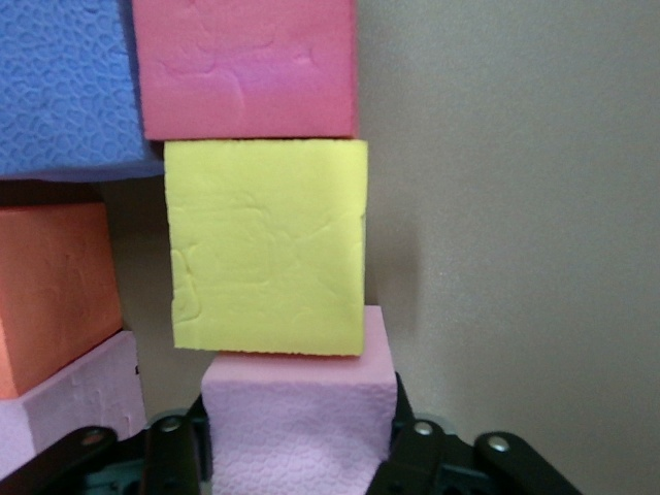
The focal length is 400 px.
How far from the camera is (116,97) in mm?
108

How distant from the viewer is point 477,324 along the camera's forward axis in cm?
17.3

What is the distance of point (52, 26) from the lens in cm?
10.5

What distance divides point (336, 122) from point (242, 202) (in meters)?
0.034

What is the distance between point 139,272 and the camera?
179mm

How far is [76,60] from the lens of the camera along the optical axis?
106mm

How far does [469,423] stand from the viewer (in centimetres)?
18.2

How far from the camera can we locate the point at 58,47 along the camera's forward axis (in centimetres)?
10.6

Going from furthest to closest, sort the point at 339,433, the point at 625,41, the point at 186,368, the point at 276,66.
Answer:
1. the point at 186,368
2. the point at 625,41
3. the point at 339,433
4. the point at 276,66

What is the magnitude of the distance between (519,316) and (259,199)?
125 millimetres

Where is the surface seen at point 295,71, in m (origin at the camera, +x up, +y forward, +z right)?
(0.047, 0.104, -0.010)

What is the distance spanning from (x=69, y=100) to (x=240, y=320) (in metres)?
0.077

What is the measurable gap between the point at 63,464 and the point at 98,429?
14mm

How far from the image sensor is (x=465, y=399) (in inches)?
7.08

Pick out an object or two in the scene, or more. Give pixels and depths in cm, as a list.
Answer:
- pale pink block (300, 418): 12.4 cm
- yellow block (269, 246): 11.3 cm
- crimson block (249, 64): 10.5 cm

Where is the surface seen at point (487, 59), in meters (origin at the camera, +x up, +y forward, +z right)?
(0.075, 0.154, 0.060)

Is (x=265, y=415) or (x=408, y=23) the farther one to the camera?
(x=408, y=23)

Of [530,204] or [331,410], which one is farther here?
[530,204]
